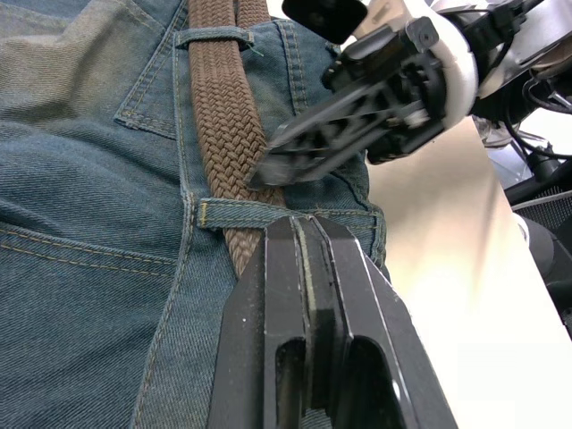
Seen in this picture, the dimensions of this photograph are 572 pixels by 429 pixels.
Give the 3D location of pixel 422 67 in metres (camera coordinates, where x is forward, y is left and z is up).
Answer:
(0.144, -0.056, 0.061)

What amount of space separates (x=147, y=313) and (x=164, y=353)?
0.015 m

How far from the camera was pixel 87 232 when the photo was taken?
0.354 feet

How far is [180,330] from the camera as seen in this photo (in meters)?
0.103

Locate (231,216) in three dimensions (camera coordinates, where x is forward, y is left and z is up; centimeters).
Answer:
(12.0, 1.8, -0.1)

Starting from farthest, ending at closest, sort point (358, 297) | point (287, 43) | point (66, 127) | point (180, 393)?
1. point (287, 43)
2. point (66, 127)
3. point (180, 393)
4. point (358, 297)

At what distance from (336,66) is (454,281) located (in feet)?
0.462

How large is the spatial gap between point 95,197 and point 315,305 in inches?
3.32

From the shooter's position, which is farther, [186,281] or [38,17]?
[38,17]

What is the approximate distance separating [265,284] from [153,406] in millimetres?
56

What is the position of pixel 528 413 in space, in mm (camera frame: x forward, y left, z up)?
(178, -124, -101)

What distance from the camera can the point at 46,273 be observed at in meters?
0.101

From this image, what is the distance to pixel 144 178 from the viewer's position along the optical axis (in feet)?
0.413

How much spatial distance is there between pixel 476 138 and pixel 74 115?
0.274 meters

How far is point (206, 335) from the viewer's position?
103mm

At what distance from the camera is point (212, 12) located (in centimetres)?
18.0

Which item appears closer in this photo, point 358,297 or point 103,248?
point 358,297

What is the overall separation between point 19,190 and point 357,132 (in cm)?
11.8

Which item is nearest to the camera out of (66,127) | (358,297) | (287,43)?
(358,297)

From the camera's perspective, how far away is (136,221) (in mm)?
114

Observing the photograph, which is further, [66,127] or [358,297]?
[66,127]

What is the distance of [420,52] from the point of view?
0.134 meters

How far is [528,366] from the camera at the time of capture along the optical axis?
19.2 cm
